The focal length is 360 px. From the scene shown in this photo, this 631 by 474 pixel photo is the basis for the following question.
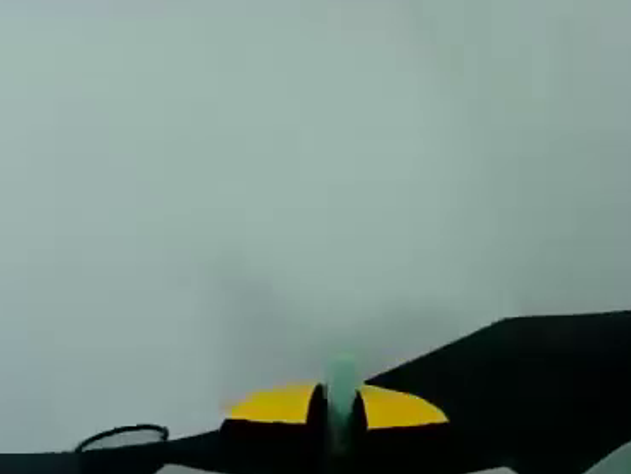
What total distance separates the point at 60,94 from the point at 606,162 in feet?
2.948

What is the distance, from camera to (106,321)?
18.27 inches

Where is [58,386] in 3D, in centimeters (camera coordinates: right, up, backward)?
(-40.2, -23.6, -42.0)

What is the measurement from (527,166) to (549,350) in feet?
1.082

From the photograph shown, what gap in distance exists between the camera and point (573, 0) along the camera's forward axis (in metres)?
0.357

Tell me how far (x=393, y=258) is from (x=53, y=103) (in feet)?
2.168

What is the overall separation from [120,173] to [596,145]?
0.740m

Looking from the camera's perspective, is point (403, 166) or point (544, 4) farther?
point (403, 166)

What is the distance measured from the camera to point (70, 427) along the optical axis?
1.355 feet

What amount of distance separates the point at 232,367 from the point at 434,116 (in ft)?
1.965

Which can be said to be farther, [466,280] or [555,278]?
[466,280]

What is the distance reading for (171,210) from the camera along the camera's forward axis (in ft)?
1.693

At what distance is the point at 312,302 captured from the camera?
56.2 cm

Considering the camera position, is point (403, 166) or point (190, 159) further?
point (403, 166)

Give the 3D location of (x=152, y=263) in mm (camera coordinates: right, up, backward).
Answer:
(-243, -41, -498)

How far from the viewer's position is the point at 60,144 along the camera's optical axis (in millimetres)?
468

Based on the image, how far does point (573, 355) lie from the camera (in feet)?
1.147

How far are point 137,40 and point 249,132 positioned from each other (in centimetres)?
28.9

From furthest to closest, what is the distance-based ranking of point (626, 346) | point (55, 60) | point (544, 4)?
point (55, 60), point (544, 4), point (626, 346)

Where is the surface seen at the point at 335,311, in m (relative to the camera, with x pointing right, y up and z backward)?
(0.031, -0.119, -0.571)

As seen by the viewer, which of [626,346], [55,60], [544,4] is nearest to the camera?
[626,346]

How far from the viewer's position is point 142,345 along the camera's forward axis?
0.477 meters

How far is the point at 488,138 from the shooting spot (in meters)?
0.628
